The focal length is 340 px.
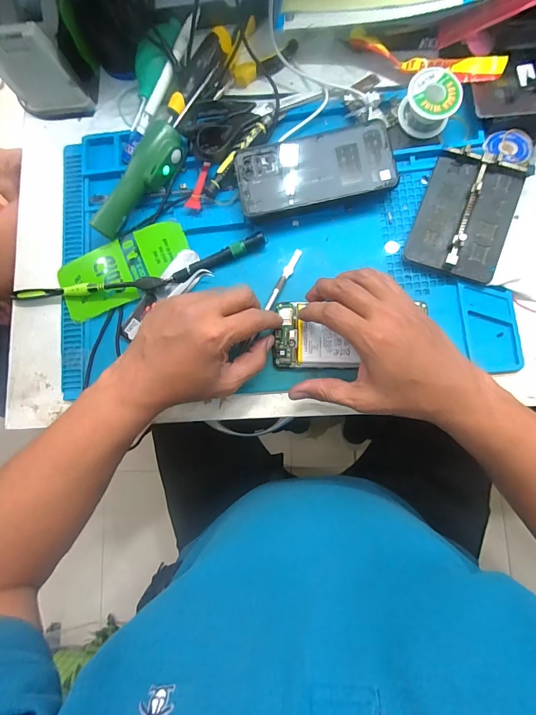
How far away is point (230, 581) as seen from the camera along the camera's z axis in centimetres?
25.6

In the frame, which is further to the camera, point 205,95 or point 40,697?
point 205,95

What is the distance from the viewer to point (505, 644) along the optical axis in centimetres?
19.6

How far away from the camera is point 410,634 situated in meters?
0.20

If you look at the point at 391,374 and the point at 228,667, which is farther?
the point at 391,374

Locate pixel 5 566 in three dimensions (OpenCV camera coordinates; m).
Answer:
(-0.208, 0.165, 0.268)

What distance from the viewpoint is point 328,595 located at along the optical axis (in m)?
0.23

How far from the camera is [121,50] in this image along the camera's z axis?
1.325 feet

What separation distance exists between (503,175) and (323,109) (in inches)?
8.11

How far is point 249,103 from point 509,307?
0.35 m

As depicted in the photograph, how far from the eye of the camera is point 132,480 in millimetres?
1134

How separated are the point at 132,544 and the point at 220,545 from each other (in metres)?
0.99

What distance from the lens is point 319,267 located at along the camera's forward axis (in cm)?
37.0

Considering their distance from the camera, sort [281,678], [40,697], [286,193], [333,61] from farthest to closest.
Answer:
[333,61]
[286,193]
[40,697]
[281,678]

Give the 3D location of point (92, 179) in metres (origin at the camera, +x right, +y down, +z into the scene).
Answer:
(-0.211, -0.213, 0.407)

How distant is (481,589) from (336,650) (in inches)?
4.58

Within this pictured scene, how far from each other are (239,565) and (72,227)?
0.40m

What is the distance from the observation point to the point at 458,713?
16.5cm

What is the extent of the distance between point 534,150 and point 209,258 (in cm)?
35.9

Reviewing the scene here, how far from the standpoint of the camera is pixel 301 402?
353 millimetres

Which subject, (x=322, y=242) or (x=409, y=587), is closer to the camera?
(x=409, y=587)

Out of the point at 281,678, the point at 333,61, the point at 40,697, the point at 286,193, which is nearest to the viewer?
the point at 281,678

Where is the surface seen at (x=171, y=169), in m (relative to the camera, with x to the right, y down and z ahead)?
(-0.107, -0.208, 0.376)
